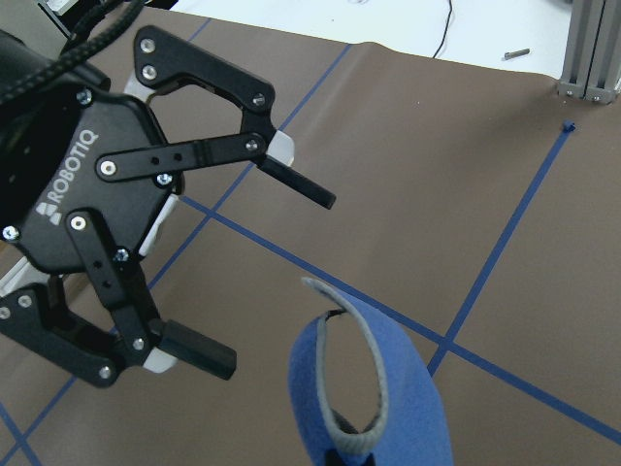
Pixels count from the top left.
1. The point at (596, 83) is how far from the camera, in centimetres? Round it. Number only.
55
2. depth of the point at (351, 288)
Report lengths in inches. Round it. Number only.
22
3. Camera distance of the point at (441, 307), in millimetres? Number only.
506
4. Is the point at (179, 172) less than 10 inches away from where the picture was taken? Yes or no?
yes
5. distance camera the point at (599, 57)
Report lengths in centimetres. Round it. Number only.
53
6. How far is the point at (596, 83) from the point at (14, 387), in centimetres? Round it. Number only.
89
